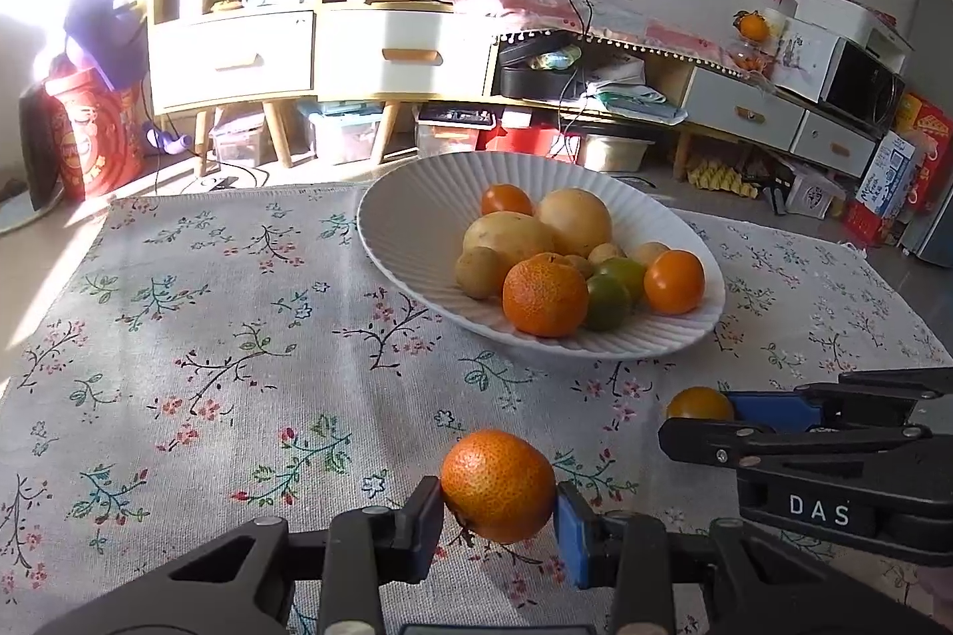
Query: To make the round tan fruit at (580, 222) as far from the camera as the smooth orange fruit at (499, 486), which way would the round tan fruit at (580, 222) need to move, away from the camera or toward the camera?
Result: Toward the camera.
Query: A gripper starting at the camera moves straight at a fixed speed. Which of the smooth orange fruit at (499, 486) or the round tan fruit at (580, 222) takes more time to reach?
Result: The round tan fruit.
